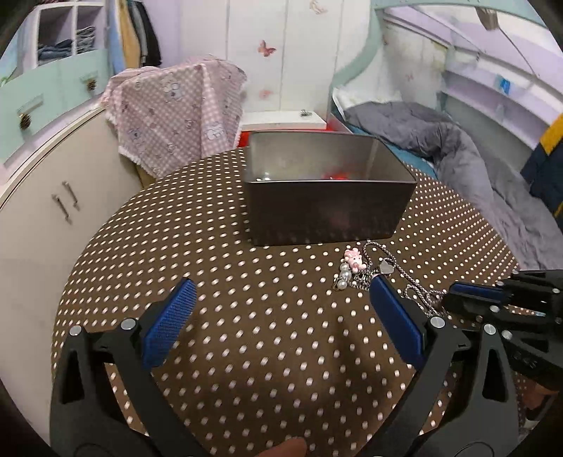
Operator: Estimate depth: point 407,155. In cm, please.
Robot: 96.8
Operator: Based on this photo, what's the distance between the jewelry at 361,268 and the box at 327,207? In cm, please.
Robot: 5.6
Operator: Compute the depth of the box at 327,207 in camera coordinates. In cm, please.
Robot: 16.1
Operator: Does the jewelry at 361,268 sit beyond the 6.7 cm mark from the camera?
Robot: yep
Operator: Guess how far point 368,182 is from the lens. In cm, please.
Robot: 14.8
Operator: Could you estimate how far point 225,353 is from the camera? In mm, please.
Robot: 120
